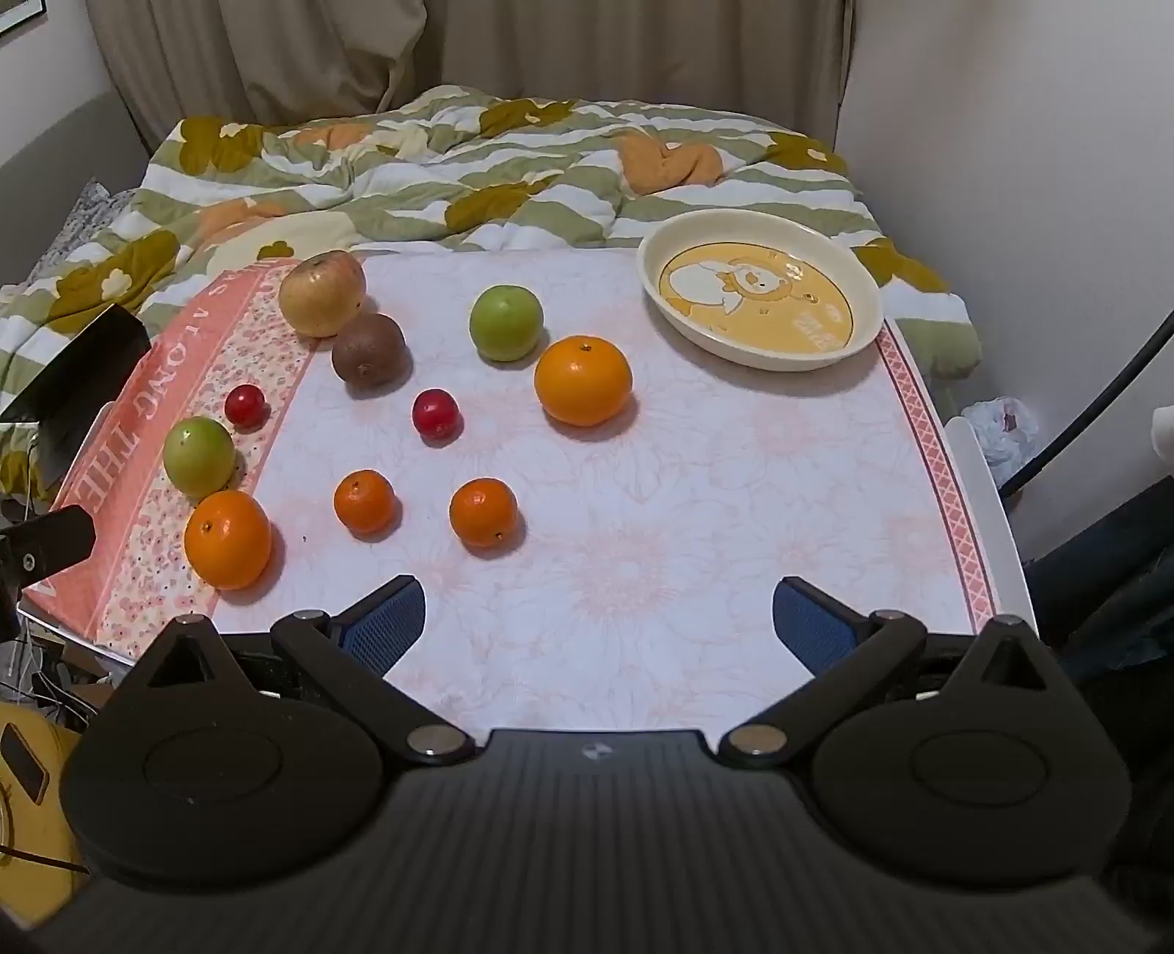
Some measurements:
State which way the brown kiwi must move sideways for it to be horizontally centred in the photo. right
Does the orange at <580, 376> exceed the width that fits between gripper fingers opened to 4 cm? yes
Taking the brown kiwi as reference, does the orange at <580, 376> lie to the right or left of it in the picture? right
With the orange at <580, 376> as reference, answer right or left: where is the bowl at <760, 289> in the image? right
